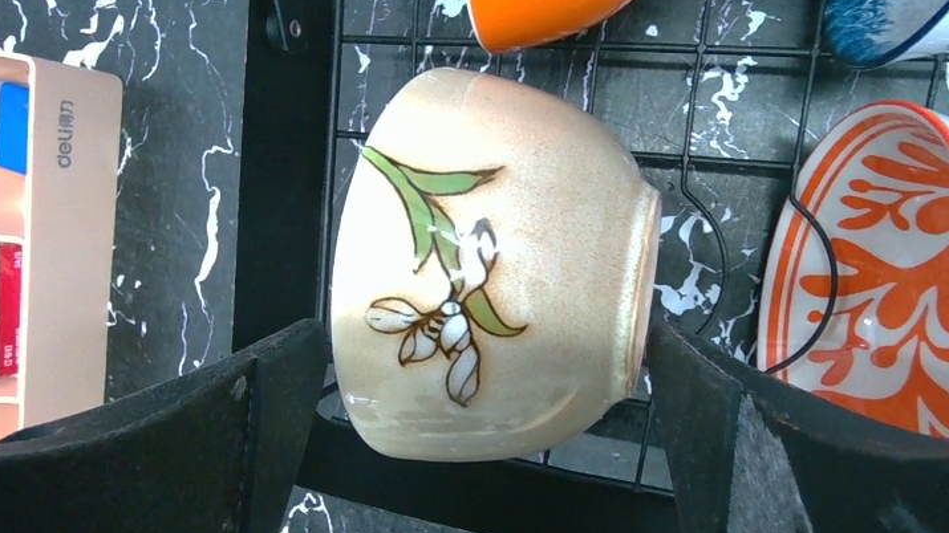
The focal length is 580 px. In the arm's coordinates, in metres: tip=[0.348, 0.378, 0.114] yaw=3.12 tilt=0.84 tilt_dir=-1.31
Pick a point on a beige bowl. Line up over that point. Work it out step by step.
Beige bowl: pixel (482, 235)
Going straight down, the gripper lands at: (484, 335)
Error right in the image ≈ 0.008 m
Error up in the image ≈ 0.026 m
Image right, in the arm's axes = (cos(yaw), sin(yaw)) = (cos(3.12), sin(3.12)) = (-1.000, 0.022)
Image up, in the arm's axes = (-sin(yaw), cos(yaw)) = (-0.022, -1.000)
Move = error right × image right + error up × image up = 0.008 × (-1.000, 0.022) + 0.026 × (-0.022, -1.000) = (-0.009, -0.026) m
Goal = tip + move = (0.348, 0.378) + (-0.009, -0.026) = (0.339, 0.352) m
Distance to move = √((-0.009)² + (-0.026)²) = 0.028 m
Lined up before moving (within 0.02 m)? 0.028 ≥ 0.02, so no
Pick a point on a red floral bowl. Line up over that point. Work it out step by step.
Red floral bowl: pixel (920, 275)
Going straight down, the gripper lands at: (484, 335)
Error right in the image ≈ 0.121 m
Error up in the image ≈ 0.011 m
Image right, in the arm's axes = (cos(yaw), sin(yaw)) = (cos(3.12), sin(3.12)) = (-1.000, 0.022)
Image up, in the arm's axes = (-sin(yaw), cos(yaw)) = (-0.022, -1.000)
Move = error right × image right + error up × image up = 0.121 × (-1.000, 0.022) + 0.011 × (-0.022, -1.000) = (-0.121, -0.008) m
Goal = tip + move = (0.348, 0.378) + (-0.121, -0.008) = (0.227, 0.370) m
Distance to move = √((-0.121)² + (-0.008)²) = 0.121 m
Lined up before moving (within 0.02 m)? 0.121 ≥ 0.02, so no
